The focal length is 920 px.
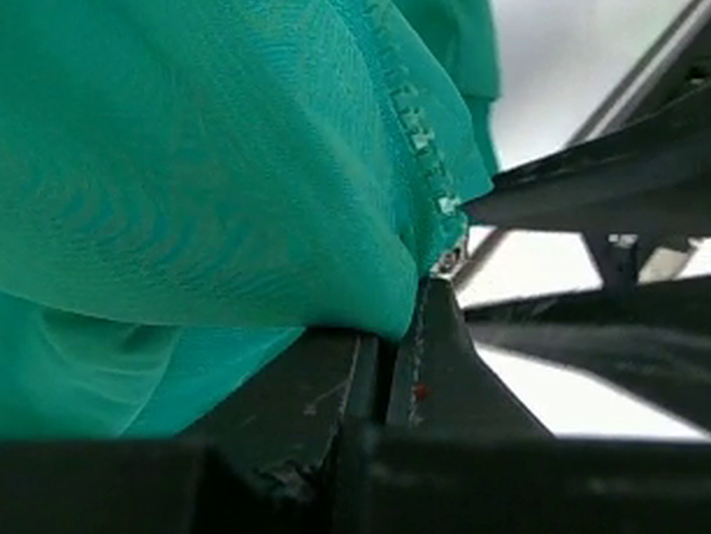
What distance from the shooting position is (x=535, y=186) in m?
0.190

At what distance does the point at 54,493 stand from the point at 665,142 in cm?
15.9

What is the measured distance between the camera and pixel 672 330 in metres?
0.162

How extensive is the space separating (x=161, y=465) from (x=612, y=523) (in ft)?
0.059

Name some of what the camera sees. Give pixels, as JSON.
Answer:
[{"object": "green jacket", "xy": [42, 40]}]

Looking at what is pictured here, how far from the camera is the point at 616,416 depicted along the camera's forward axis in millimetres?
492

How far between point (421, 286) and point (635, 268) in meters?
0.339

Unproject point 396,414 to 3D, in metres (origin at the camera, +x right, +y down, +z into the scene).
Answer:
(0.004, 0.014, 0.089)

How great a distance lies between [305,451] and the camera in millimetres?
78

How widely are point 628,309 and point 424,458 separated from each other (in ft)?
0.464

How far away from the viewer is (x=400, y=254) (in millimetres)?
126

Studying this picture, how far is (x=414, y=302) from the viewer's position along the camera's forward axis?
0.124 m

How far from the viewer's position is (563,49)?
0.402 metres

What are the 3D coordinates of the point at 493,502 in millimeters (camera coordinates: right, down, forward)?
(5, 8, 33)

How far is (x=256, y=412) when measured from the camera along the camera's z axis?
90 millimetres
